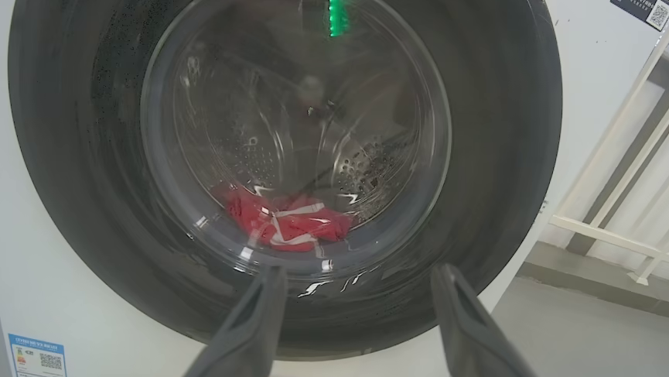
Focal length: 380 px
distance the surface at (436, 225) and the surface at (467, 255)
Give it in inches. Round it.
2 in
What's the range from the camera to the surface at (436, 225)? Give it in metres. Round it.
0.39 m
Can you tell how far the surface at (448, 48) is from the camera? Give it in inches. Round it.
13 in
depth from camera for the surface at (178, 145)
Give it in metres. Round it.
0.44 m
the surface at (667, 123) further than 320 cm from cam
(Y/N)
N
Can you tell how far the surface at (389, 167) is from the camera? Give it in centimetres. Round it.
44 cm
